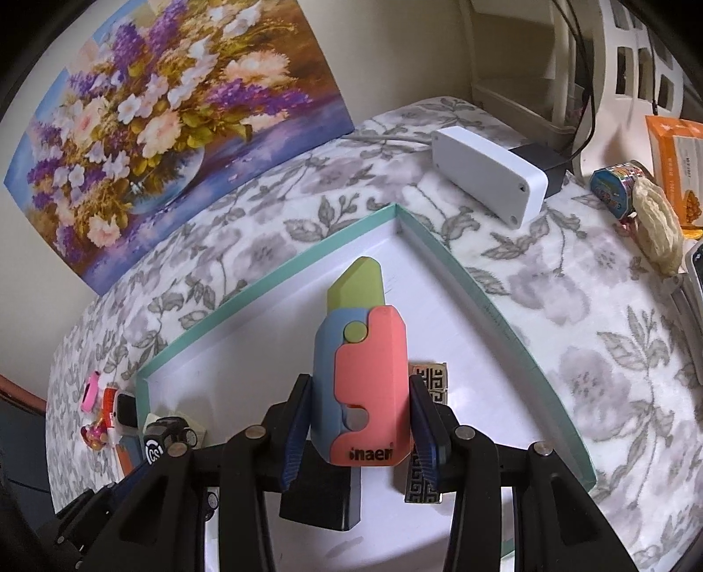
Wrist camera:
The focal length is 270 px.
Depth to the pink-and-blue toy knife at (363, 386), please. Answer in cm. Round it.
Estimated at 10 cm.
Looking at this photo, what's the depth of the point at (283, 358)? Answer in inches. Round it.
Roughly 8 in.
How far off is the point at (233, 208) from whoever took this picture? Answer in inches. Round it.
12 in, roughly.
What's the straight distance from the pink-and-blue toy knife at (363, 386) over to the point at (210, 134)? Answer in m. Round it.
0.36 m
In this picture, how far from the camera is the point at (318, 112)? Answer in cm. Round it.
Approximately 28 cm.
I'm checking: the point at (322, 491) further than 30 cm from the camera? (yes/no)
No
